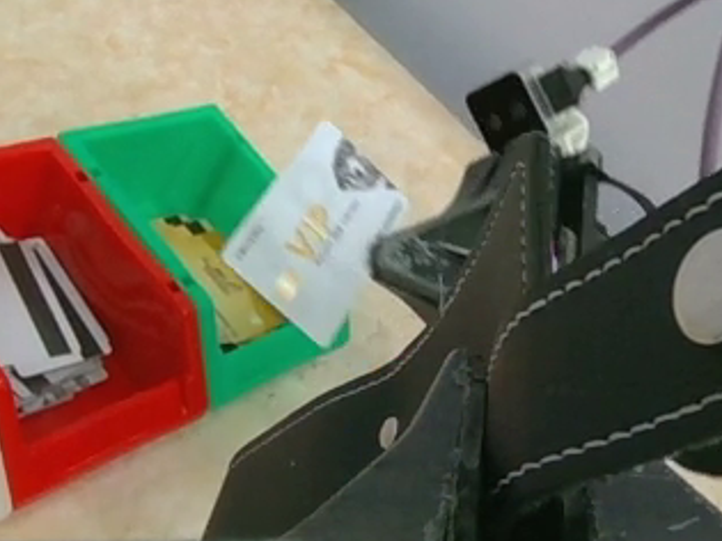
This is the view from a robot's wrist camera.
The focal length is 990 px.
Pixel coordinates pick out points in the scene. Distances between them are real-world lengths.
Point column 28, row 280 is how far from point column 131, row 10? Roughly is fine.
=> About 346 mm apart.
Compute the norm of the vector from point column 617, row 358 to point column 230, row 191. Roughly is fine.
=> It's about 617 mm.
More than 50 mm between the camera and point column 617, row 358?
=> Yes.
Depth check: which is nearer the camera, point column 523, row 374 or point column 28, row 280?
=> Pretty sure it's point column 523, row 374.
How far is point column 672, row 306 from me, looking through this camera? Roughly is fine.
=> About 88 mm.
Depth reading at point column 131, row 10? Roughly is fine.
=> I'd say 870 mm.
